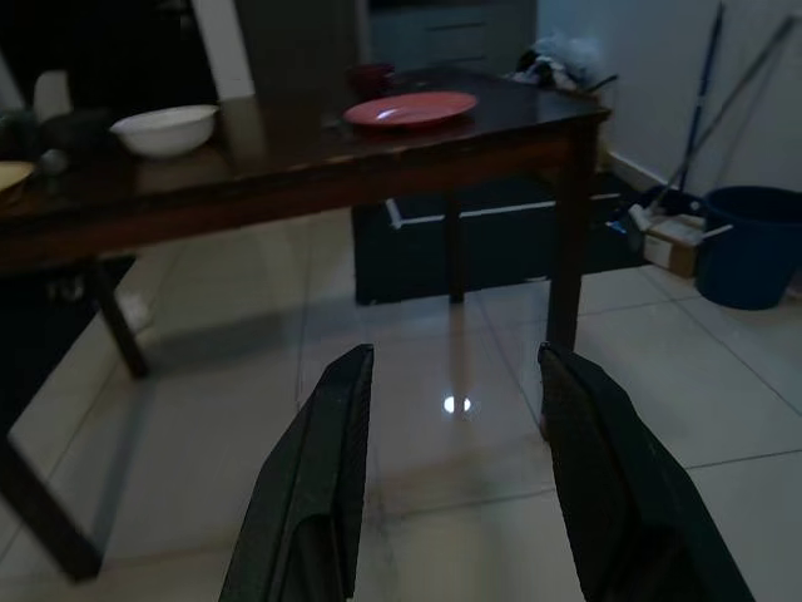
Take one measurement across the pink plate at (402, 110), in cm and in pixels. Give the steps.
Real span ≈ 20.0 cm
Edges: (345, 118), (477, 101)
Apparent span = √((477 − 345)² + (118 − 101)²) = 133 px
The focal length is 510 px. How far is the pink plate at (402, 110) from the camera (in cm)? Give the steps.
Distance = focal length × real span ÷ apparent span = 510 × 20.0 ÷ 133 = 76.7 cm
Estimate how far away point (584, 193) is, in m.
0.762
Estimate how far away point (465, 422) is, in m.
1.096
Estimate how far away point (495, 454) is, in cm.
101.0
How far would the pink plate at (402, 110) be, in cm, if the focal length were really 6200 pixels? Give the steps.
Distance = focal length × real span ÷ apparent span = 6200 × 20.0 ÷ 133 = 932.3 cm
